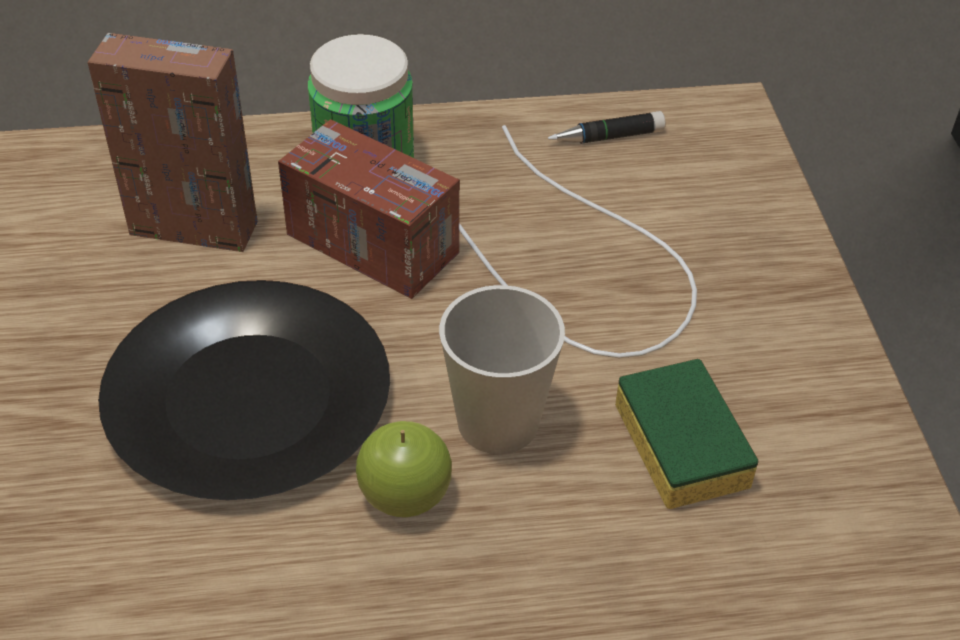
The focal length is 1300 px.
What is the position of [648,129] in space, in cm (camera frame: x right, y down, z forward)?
(14.2, -16.1, 109.9)

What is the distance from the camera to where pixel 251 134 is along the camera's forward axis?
3.607 feet

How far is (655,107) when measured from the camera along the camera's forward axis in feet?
3.72

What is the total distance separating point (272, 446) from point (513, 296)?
7.46 inches

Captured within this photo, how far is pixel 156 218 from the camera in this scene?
0.99 meters

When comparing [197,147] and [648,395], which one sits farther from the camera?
[197,147]

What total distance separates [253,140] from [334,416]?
1.041ft

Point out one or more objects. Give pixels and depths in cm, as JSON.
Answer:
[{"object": "plate", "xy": [244, 390], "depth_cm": 90.0}]

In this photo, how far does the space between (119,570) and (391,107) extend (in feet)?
1.32

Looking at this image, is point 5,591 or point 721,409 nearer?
point 5,591

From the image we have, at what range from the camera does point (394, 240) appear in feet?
3.07

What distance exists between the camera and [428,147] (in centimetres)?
109.2

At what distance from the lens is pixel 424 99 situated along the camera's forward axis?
2.56 metres

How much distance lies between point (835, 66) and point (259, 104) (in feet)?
3.83

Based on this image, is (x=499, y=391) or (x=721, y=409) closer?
(x=499, y=391)

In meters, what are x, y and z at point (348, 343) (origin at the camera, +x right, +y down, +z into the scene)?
(-0.093, 0.017, 0.921)

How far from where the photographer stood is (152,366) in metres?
0.91

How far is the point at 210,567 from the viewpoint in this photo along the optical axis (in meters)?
0.81
